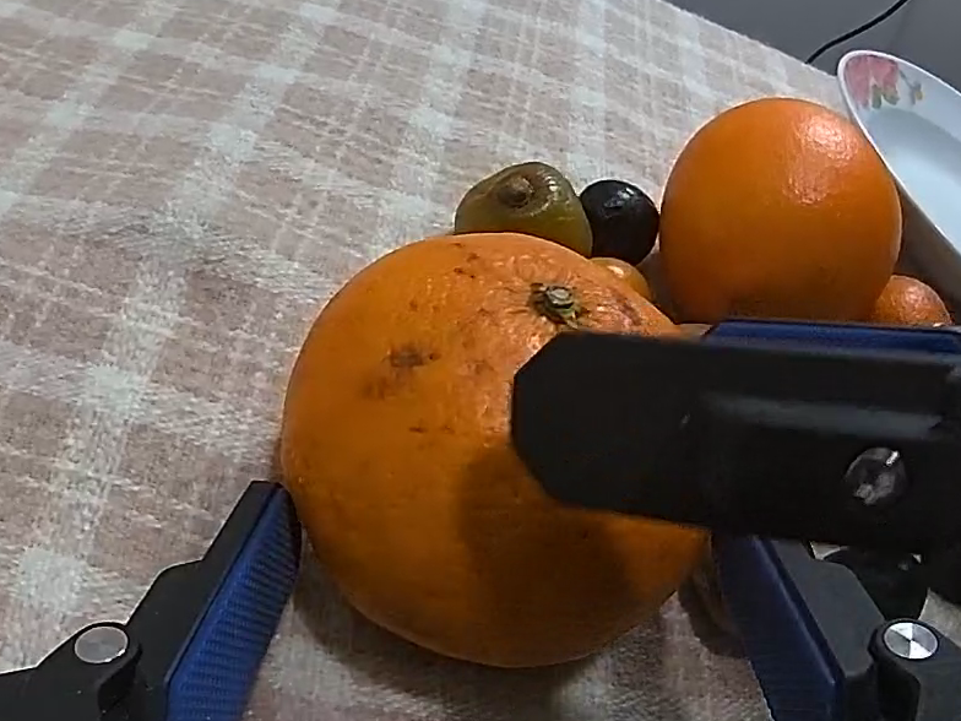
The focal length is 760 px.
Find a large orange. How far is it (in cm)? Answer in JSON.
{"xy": [424, 513], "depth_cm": 9.4}
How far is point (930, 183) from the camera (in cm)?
30.7
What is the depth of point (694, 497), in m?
0.074
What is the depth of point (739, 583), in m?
0.099
